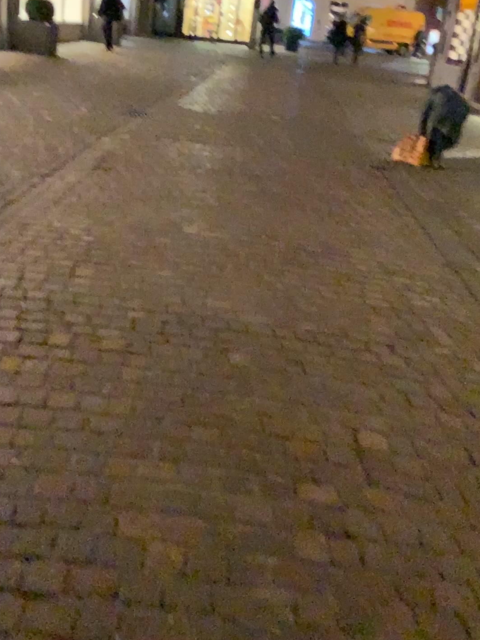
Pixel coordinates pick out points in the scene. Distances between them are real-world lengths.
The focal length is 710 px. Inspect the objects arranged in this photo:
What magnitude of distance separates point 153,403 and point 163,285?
3.70ft

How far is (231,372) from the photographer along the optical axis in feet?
8.84

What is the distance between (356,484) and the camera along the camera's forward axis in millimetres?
2172

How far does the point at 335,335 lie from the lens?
10.4 feet

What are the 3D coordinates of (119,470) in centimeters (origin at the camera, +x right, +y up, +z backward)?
(-34, -43, -206)

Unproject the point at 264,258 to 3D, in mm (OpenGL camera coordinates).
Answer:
(142, 352, -4043)

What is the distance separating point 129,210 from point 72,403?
2.42 metres

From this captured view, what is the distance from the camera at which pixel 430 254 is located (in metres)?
4.69

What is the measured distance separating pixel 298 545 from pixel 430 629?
1.21ft

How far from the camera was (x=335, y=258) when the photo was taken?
426 centimetres

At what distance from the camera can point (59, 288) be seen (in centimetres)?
327

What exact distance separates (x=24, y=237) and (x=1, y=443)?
2.01 meters

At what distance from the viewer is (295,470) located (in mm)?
2186

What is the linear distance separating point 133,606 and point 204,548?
251 millimetres

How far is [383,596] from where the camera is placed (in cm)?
178

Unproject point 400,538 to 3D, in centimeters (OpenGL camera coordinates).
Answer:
(43, -59, -198)

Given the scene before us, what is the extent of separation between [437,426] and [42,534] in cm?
143

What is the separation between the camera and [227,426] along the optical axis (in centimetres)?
235
